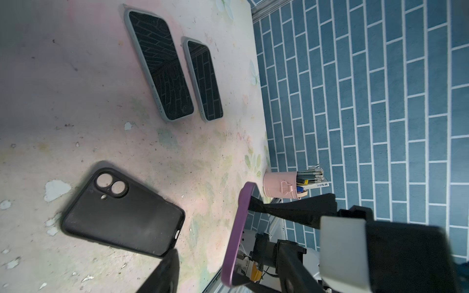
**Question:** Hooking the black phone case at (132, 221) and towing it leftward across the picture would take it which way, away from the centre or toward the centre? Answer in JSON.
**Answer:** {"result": "away from the centre"}

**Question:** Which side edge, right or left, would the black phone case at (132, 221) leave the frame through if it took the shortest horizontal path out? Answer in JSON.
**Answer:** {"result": "left"}

